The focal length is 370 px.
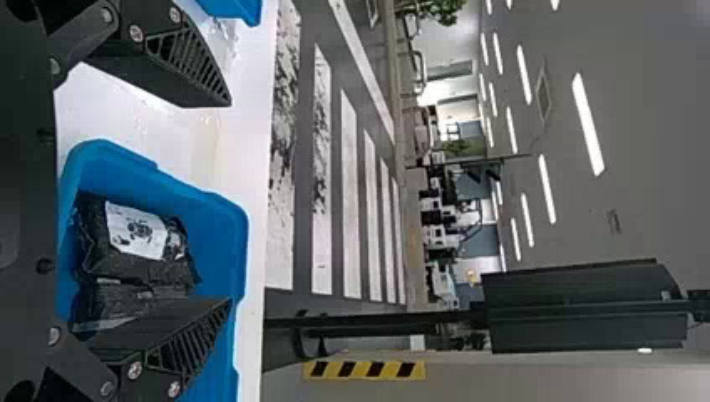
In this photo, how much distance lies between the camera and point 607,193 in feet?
13.16

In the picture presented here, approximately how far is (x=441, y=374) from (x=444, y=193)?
24.279 feet

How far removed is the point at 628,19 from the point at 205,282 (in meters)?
4.10

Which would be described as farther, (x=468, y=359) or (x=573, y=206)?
(x=573, y=206)

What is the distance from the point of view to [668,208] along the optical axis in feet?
9.46

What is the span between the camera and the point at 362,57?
17.268ft

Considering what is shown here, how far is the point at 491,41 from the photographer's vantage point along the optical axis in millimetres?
7980

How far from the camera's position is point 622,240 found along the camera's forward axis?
3.75 m

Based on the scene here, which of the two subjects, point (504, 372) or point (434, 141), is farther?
point (434, 141)

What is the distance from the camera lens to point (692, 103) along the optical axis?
247.3cm

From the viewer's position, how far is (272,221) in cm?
222.4

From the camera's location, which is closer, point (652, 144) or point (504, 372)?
point (504, 372)

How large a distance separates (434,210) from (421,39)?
409.7cm

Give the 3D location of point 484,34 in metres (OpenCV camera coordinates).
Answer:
(2.727, -3.630, 7.947)

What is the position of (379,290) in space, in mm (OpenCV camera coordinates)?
(237, 1166, 4643)

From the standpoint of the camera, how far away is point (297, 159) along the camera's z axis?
2670 mm

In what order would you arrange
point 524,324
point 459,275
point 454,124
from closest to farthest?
point 524,324 < point 454,124 < point 459,275

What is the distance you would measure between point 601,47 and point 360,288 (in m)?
3.57

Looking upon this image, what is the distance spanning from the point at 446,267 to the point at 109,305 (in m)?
9.53

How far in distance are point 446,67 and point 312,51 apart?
5804 millimetres

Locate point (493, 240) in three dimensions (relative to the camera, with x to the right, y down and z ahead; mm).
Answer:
(3428, 1064, 9398)

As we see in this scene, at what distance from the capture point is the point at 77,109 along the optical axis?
36.3cm

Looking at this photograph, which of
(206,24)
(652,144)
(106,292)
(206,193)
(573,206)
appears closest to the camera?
(106,292)
